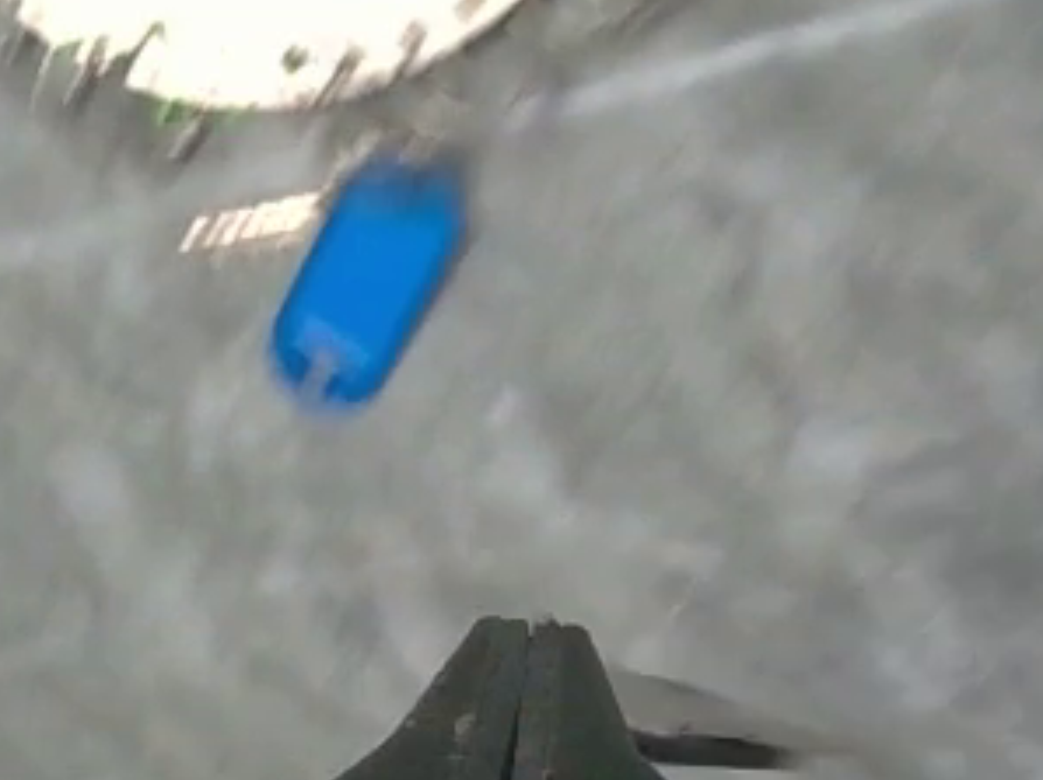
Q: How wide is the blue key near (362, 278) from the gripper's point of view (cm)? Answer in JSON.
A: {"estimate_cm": 2.4}
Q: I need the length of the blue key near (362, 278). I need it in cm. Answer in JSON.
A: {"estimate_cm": 4.9}
